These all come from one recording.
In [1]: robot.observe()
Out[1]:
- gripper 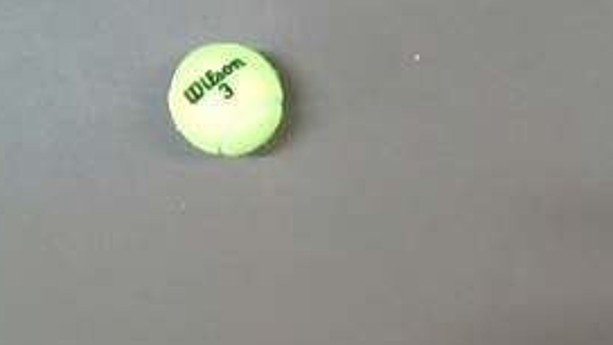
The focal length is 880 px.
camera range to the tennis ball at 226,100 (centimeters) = 51.7
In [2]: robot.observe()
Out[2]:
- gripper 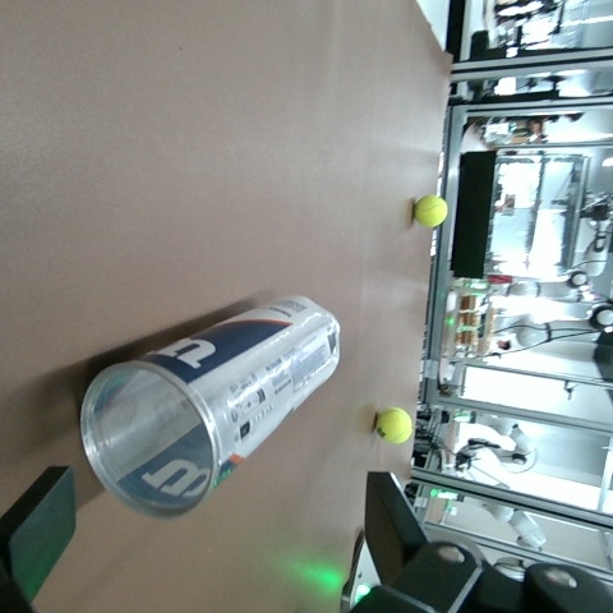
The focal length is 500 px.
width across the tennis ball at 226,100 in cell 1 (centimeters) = 7.1
